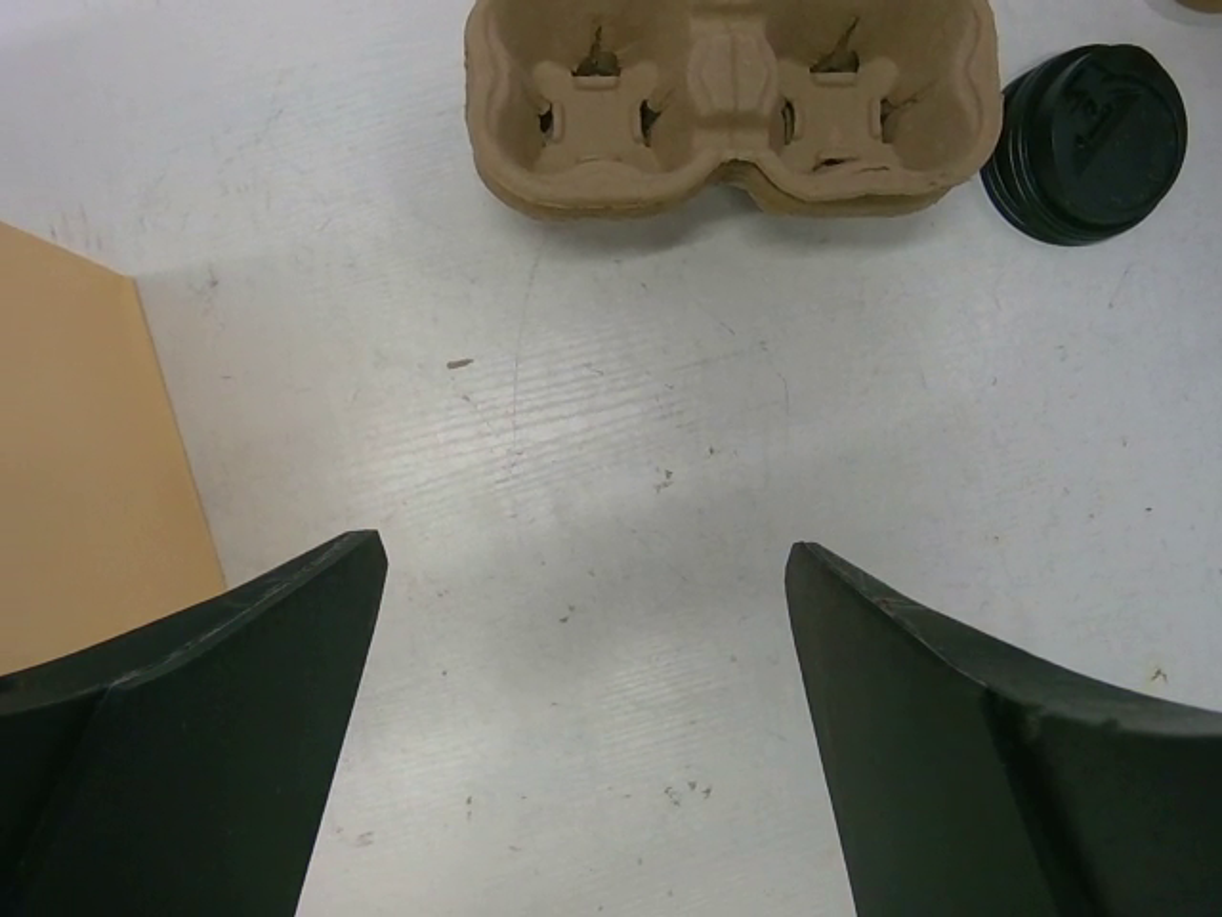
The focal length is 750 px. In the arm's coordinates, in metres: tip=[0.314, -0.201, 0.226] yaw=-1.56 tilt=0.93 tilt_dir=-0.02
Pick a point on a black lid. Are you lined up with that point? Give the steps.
Black lid: at (1093, 148)
Spot straight below the gripper: (581, 523)
Gap right in the picture ≈ 0.238 m
Gap up in the picture ≈ 0.179 m
Picture right, in the arm's axes = (cos(yaw), sin(yaw)) = (cos(-1.56), sin(-1.56)) = (0.011, -1.000)
Picture up, in the arm's axes = (-sin(yaw), cos(yaw)) = (1.000, 0.011)
Move = gap right * picture right + gap up * picture up = 0.238 * (0.011, -1.000) + 0.179 * (1.000, 0.011) = (0.182, -0.236) m
Goal = tip + move = (0.314, -0.201) + (0.182, -0.236) = (0.496, -0.437) m
Distance to move = sqrt(0.182^2 + (-0.236)^2) = 0.298 m
Lined up (within 0.02 m)? 0.298 >= 0.02, so no
